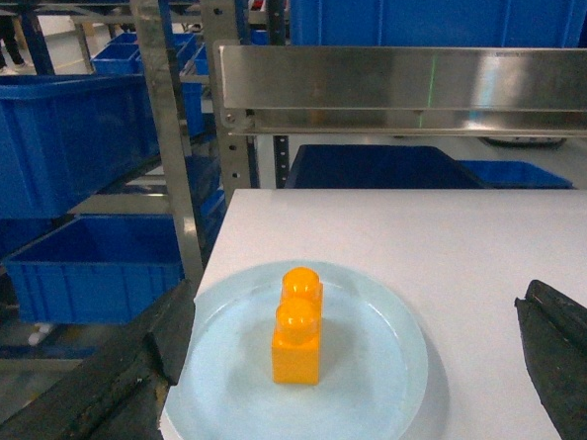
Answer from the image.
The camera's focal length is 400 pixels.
Q1. What's the hand-relative offset to the pale blue plate?
A1. Right 4.4 cm, down 16.9 cm and forward 11.8 cm

Q2. What's the hand-relative offset to the orange-yellow block?
A2. Left 2.3 cm, down 12.8 cm and forward 9.9 cm

